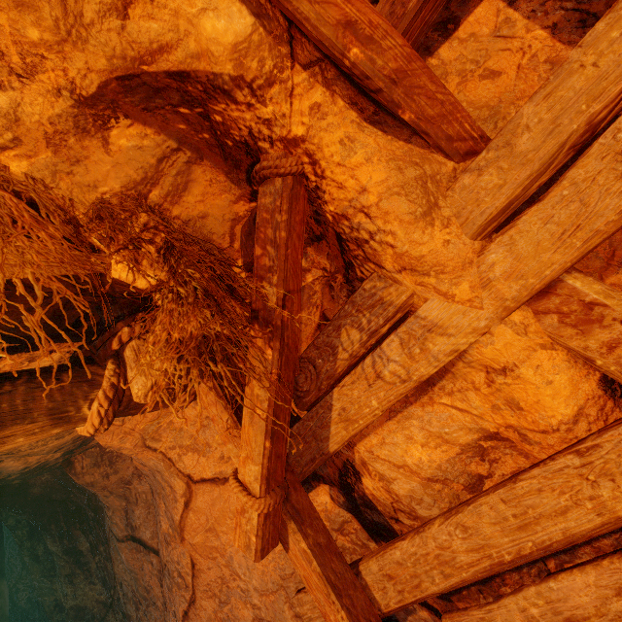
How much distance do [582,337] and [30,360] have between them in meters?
3.08

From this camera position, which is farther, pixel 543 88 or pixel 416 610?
pixel 416 610

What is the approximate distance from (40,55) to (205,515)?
300 cm

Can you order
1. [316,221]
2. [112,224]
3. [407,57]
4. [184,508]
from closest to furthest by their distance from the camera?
[407,57] → [112,224] → [316,221] → [184,508]

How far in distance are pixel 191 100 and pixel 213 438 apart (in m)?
2.37

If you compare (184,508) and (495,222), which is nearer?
(495,222)

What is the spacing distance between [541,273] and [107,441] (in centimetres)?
337

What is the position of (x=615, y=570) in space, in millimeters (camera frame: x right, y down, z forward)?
(982, 834, 1002)

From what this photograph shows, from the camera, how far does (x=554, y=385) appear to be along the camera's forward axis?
3.76 feet

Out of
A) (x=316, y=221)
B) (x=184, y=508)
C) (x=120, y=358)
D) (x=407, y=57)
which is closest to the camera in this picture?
(x=407, y=57)

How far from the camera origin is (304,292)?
1806 millimetres

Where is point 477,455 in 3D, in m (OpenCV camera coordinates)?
(0.78, 0.67, 1.45)

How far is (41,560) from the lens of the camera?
4961mm

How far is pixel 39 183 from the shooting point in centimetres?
126

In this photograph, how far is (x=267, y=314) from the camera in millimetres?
1396

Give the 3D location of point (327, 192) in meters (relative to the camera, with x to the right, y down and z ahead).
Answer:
(0.07, -0.52, 1.37)

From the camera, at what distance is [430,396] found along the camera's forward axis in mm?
1549

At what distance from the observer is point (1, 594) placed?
5.49 metres

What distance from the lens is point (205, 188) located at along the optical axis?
5.38 ft

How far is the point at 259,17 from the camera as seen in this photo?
1.11 m

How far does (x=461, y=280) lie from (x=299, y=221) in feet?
2.40

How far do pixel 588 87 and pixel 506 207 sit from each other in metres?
0.41

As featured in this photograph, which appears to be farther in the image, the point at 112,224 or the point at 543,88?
the point at 112,224
